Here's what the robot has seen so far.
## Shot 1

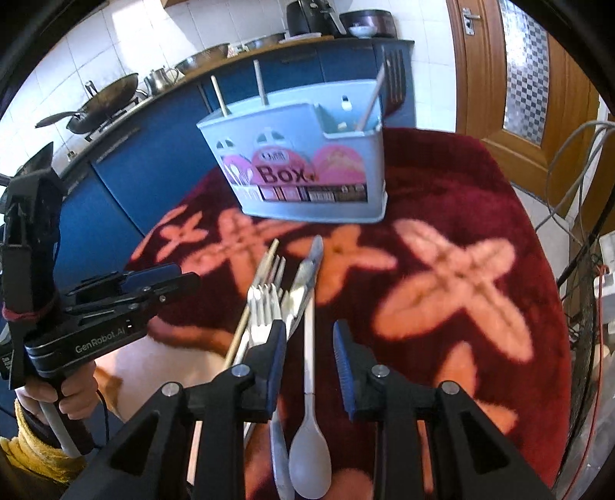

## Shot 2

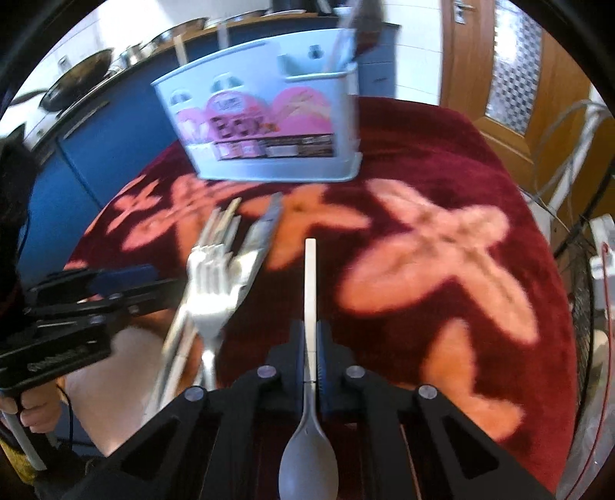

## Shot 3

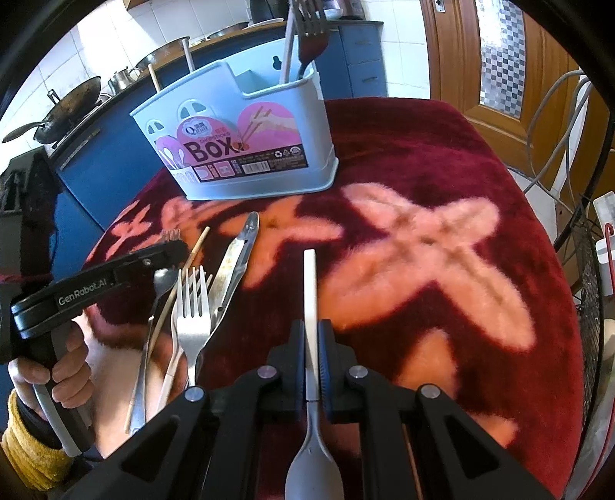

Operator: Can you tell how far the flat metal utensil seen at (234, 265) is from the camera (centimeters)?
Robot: About 16.1 cm.
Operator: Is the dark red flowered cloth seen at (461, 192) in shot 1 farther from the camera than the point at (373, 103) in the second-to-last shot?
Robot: No.
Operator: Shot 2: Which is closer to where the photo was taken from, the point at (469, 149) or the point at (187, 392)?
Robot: The point at (187, 392).
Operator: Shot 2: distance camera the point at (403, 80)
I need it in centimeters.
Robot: About 104.6 cm.
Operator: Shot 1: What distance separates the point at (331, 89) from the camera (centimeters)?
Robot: About 18.8 cm.
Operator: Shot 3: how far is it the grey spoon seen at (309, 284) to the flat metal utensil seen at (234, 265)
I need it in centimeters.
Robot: About 6.1 cm.
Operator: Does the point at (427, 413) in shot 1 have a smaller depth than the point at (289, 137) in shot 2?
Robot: Yes.
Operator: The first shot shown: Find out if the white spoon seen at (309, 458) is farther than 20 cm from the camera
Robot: No.
